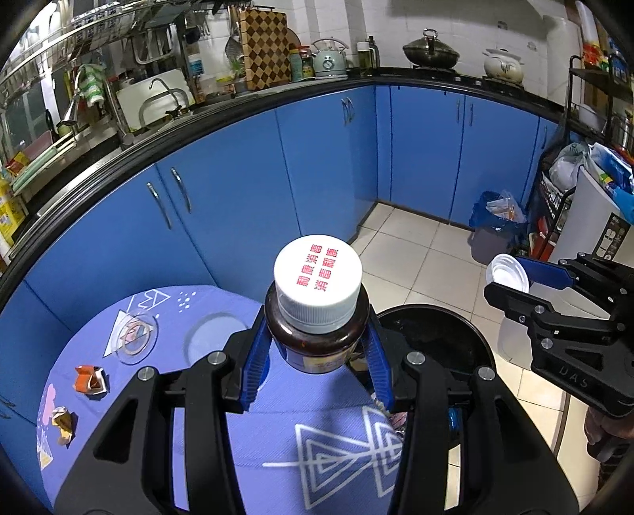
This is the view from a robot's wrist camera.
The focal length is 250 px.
The real width of the white cap located at (317, 269) is roughly 3cm.
From the lens, the white cap located at (317, 269) is about 8cm away.
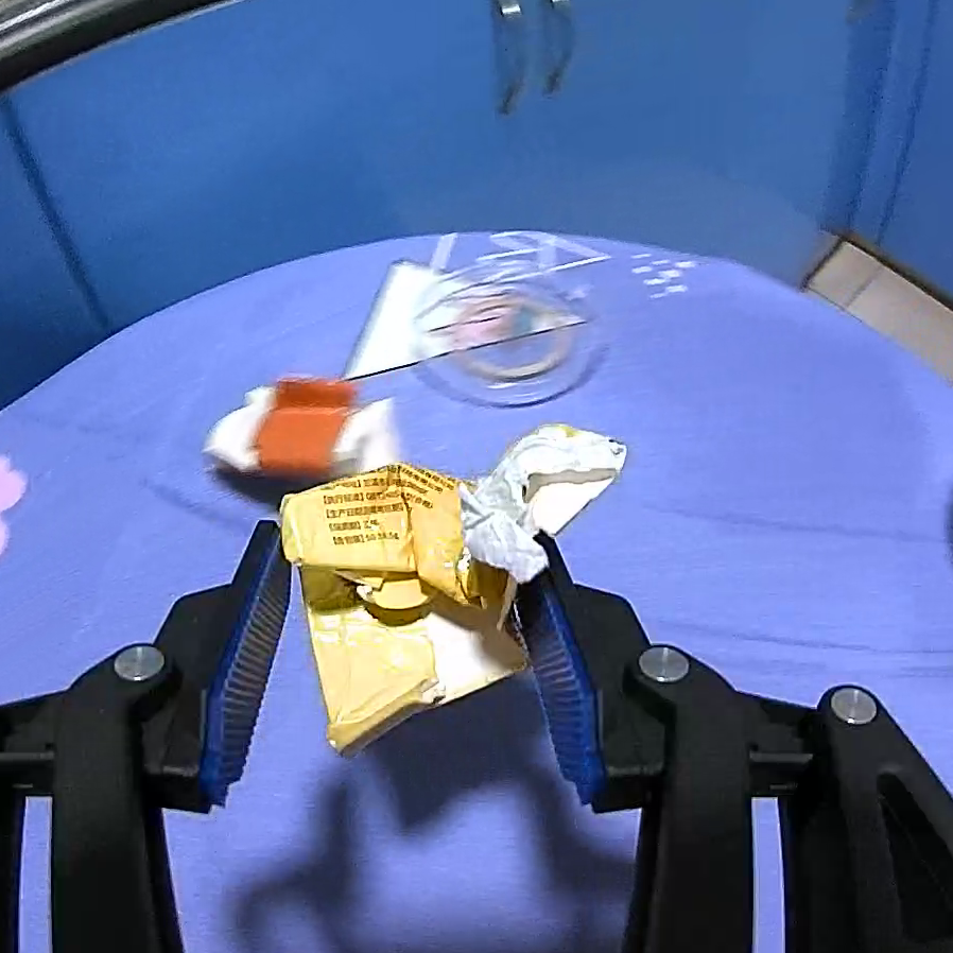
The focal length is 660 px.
From the lens, the white tissue wad located at (553, 468) is about 9cm away.
